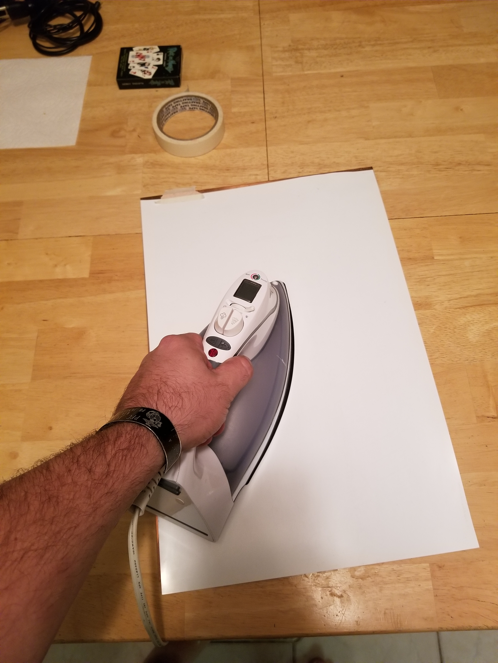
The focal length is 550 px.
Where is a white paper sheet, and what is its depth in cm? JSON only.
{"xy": [338, 392], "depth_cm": 57.4}
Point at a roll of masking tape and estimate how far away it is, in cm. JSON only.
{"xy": [180, 107], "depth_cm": 74.3}
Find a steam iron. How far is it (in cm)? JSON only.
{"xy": [248, 410], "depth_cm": 54.4}
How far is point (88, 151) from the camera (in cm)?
73.0
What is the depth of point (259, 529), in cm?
52.5
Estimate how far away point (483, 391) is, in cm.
57.3
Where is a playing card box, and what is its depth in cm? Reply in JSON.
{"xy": [149, 67], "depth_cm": 77.2}
